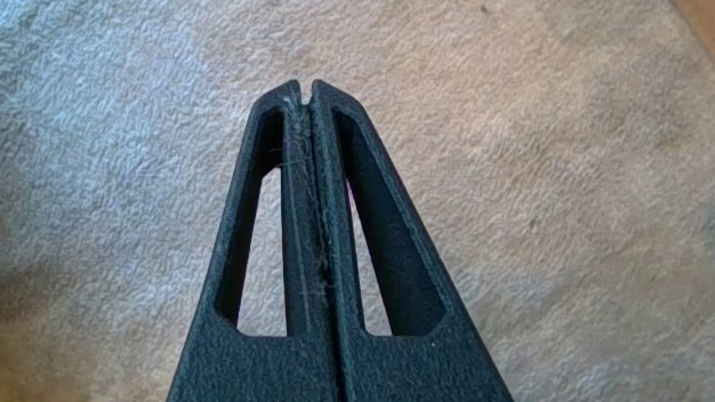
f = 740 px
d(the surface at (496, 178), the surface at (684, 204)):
17.0 cm
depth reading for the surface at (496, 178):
68.4 cm
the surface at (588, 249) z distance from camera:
69.8 cm
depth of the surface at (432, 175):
67.4 cm
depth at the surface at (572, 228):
69.6 cm
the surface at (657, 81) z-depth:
70.6 cm
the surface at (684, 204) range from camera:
71.2 cm
